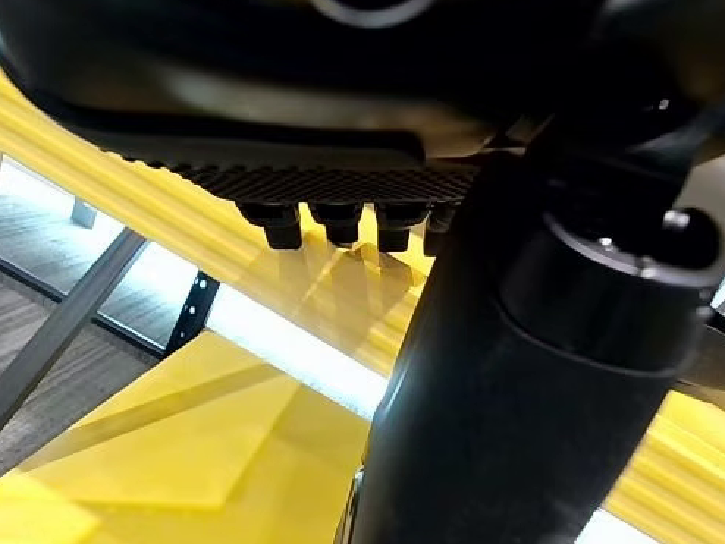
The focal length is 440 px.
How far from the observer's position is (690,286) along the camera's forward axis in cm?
5.4

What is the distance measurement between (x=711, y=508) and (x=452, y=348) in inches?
8.87

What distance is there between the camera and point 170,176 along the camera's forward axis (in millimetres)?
226

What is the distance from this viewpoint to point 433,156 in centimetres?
6.6

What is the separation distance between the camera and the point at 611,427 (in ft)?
0.204

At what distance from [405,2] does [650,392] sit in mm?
60

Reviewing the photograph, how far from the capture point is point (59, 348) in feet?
1.709

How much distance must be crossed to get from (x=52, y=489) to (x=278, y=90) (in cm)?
59.2

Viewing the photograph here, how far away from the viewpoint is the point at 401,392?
7.8 centimetres

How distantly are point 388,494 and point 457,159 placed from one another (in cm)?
5.8

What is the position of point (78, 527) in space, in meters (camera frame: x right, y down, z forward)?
(-0.295, 0.266, 0.458)

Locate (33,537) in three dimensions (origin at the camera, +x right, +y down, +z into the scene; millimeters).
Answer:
(-327, 265, 437)

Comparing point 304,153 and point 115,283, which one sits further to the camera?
point 115,283

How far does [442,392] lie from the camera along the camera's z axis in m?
0.068

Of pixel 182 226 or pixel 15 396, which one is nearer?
pixel 182 226

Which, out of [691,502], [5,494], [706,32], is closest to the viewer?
[706,32]

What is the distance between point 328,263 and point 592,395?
0.161 metres

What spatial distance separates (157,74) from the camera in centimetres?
6.2

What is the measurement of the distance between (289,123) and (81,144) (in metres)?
0.230

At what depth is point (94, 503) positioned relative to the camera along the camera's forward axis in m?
0.485

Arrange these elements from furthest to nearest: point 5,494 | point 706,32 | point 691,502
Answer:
1. point 5,494
2. point 691,502
3. point 706,32

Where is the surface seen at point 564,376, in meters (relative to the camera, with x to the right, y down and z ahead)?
(0.028, 0.014, 0.061)

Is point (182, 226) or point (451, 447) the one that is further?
point (182, 226)
